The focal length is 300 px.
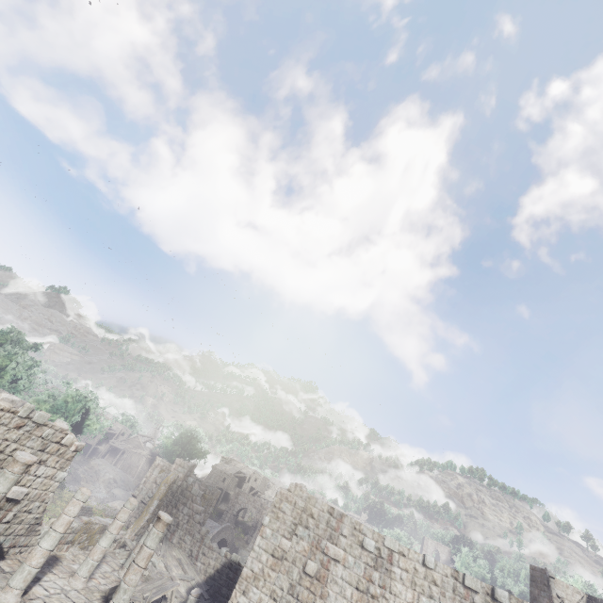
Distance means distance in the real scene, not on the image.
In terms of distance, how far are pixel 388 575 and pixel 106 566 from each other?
14.4 m

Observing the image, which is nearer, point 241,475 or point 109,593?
point 109,593

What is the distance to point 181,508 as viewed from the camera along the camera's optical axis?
70.6ft

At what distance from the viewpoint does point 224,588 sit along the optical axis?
61.9ft

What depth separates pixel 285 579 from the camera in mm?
11633

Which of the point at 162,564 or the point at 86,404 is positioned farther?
the point at 86,404

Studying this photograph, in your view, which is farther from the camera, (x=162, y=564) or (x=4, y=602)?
(x=162, y=564)

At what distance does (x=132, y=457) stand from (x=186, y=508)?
189 feet

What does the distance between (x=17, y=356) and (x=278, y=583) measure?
34193 mm

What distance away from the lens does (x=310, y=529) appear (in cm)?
1252

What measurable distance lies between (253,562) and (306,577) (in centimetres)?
211

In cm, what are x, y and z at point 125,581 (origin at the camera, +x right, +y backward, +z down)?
(-566, -971, 903)

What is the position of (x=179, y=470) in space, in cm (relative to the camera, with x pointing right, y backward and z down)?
(-923, -2280, 1279)

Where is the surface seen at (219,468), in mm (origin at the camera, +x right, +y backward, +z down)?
(-18030, -65938, 36575)

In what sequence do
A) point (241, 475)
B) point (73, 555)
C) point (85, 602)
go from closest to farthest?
1. point (85, 602)
2. point (73, 555)
3. point (241, 475)

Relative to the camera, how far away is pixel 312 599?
11.3 metres

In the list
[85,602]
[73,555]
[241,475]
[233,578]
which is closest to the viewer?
[85,602]

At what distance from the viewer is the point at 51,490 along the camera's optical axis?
13039 mm

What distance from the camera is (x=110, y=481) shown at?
5616 cm

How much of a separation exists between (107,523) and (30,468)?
26.7 feet

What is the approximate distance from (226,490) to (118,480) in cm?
2098

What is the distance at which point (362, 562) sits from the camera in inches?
465

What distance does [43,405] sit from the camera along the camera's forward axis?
90.7 feet
